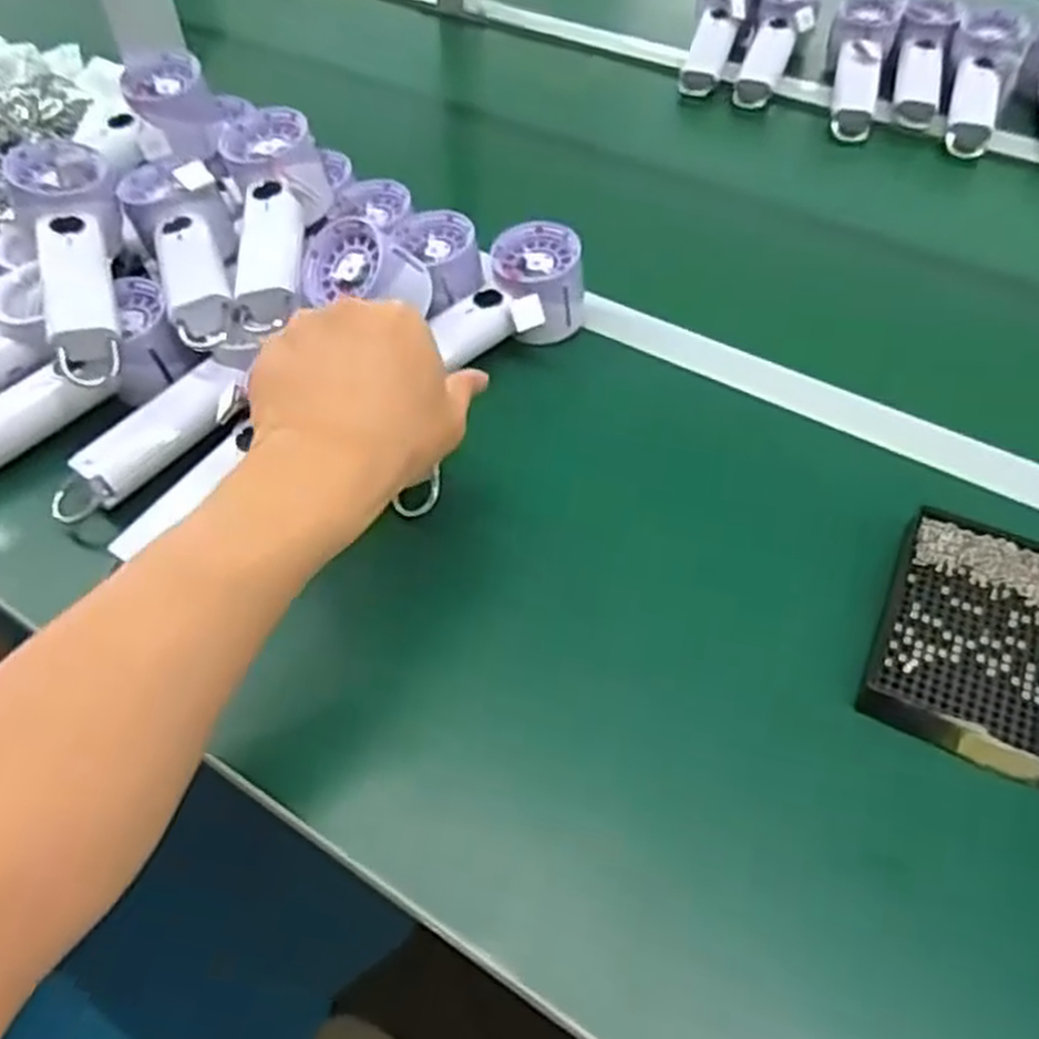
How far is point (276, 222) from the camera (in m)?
0.57
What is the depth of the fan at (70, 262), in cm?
57.1
